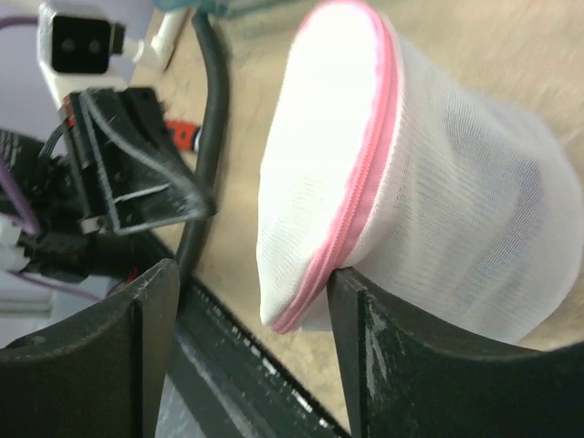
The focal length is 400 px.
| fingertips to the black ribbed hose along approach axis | 370 mm |
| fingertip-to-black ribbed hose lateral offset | 47 mm to the left |
